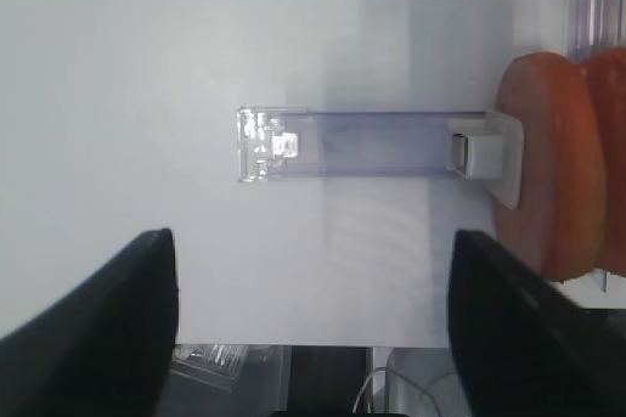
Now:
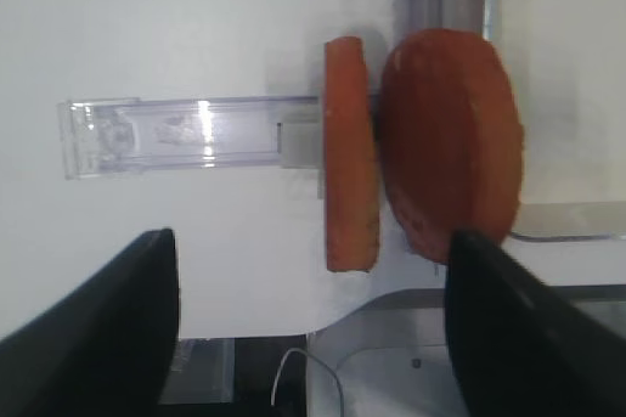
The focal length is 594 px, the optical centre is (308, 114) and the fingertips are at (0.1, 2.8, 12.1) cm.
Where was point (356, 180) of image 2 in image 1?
[589, 186]
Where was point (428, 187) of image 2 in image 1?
[625, 203]
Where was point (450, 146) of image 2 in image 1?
out of view
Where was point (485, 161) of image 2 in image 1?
out of view
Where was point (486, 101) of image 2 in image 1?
out of view
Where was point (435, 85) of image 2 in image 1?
out of view
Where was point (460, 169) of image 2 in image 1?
out of view
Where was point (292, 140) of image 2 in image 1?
[477, 152]
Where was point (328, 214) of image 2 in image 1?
[554, 220]
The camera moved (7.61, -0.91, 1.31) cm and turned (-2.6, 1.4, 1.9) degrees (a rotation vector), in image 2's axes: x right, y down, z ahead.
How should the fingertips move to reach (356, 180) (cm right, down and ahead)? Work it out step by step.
Match in image 1: (589, 186)
Lens distortion: small
Corrected for the turn = (589, 186) rotated by (2.6, -1.4, -1.9) degrees = (572, 149)
Parallax in x = 572 - 356 = 216 px
Pixels from centre = 572 - 308 = 264 px
Depth = (focal length × move right - pixels from centre × move ahead) / parallax = (594 × 7.61 - 264 × 1.31) / 216 = (4520.34 - 345.84) / 216 = 4174.5 / 216 = 19.3 cm
Right of the camera = (x - centre x) × depth / focal length = (356 - 308) × 19.3 / 594 = 1.6 cm
Down from the camera = (y - centre y) × depth / focal length = (180 - 114) × 19.3 / 594 = 2.1 cm
Offset = (right, down, depth) - fingertips = (1.6, 2.1, 19.3) - (0.1, 2.8, 12.1) = (1.5, -0.7, 7.2) cm
Between the fingers? no
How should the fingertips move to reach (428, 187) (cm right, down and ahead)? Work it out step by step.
Match in image 1: (625, 203)
Lens distortion: small
Corrected for the turn = (625, 203) rotated by (2.6, -1.4, -1.9) degrees = (607, 165)
Parallax in x = 607 - 428 = 179 px
Pixels from centre = 607 - 308 = 299 px
Depth = (focal length × move right - pixels from centre × move ahead) / parallax = (594 × 7.61 - 299 × 1.31) / 179 = (4520.34 - 391.69) / 179 = 4128.65 / 179 = 23.1 cm
Right of the camera = (x - centre x) × depth / focal length = (428 - 308) × 23.1 / 594 = 4.7 cm
Down from the camera = (y - centre y) × depth / focal length = (187 - 114) × 23.1 / 594 = 2.8 cm
Offset = (right, down, depth) - fingertips = (4.7, 2.8, 23.1) - (0.1, 2.8, 12.1) = (4.6, 0.0, 11.0) cm
Between the fingers? no
